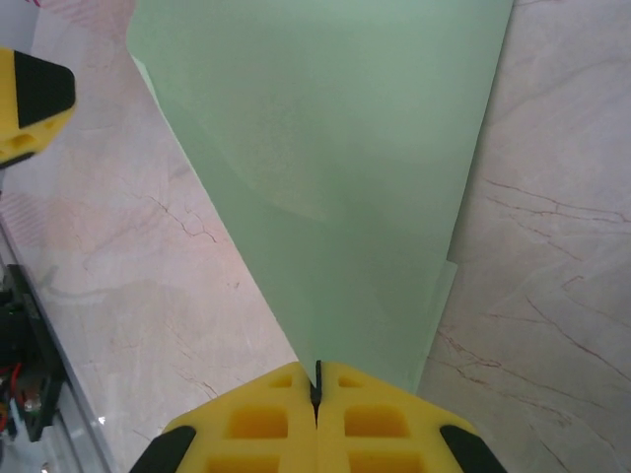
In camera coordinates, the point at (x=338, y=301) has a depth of 11.4 cm.
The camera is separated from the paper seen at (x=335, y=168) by 12.4 cm.
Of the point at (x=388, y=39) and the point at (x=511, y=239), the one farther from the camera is the point at (x=388, y=39).
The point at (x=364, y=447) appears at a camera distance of 5.7 cm.
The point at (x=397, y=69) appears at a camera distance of 12.4 cm.
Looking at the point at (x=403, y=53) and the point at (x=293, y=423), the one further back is the point at (x=403, y=53).
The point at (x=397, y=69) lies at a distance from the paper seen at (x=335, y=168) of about 3.8 cm.
